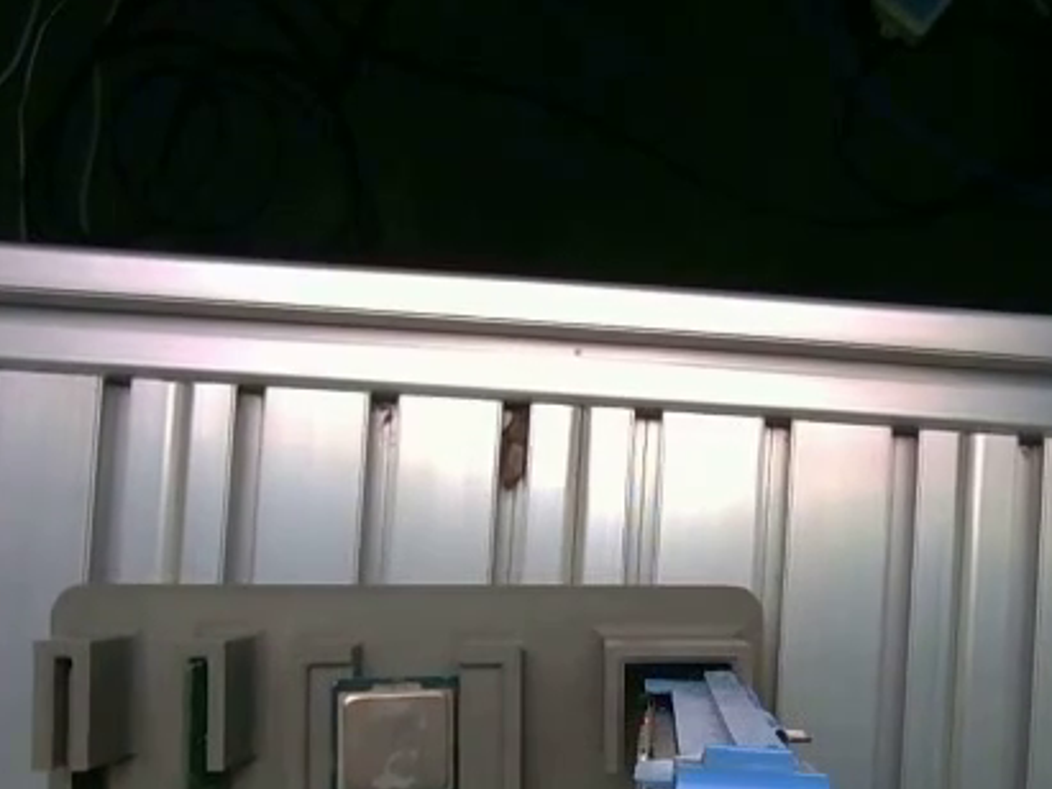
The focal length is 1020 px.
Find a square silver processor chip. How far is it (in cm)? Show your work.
Pixel: (395, 731)
Edge pixels: (339, 745), (451, 745)
Size in the image = 451 - 339 = 112 px
True size ≈ 3.1 cm
Distance = focal length * true size / size in the image = 1020 * 3.1 / 112 = 28.2 cm
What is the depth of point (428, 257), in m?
1.138
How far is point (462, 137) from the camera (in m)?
1.138
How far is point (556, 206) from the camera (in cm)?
114.4
